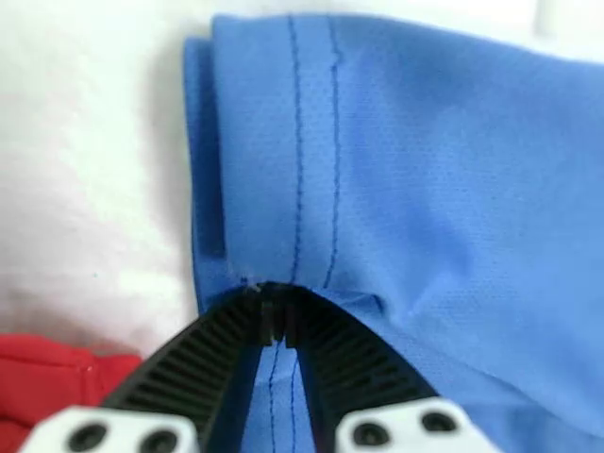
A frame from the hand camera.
Operator: Estimate depth: the spot at [156, 278]. Answer in millimetres.
Robot: 131
Operator: Could you estimate how far the spot at [417, 138] is from the camera, in millimetres?
Robot: 108
Operator: i need the depth for the spot at [144, 221]
Answer in millimetres.
Robot: 121
Operator: Estimate how far from the lens the spot at [568, 119] is. Answer in millimetres.
Robot: 116
Operator: What's the depth of the spot at [178, 410] in this frame, in millimetres?
Robot: 81
